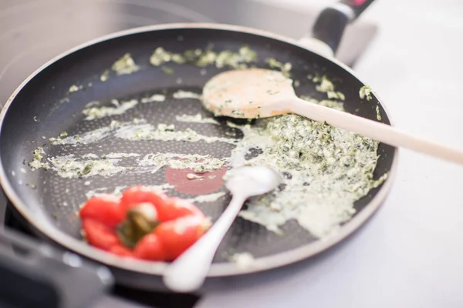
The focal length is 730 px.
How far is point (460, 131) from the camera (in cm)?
51.2
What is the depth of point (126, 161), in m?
0.46
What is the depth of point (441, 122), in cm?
51.8
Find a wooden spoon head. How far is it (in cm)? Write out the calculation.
Position in the image: (248, 93)
Edges: (202, 95), (294, 92)
Apparent span = √((294 − 202)² + (95 − 92)²) = 92 px
Actual span ≈ 6.3 cm
Distance from the camera = focal length × actual span / apparent span = 730 × 6.3 / 92 = 50.0 cm
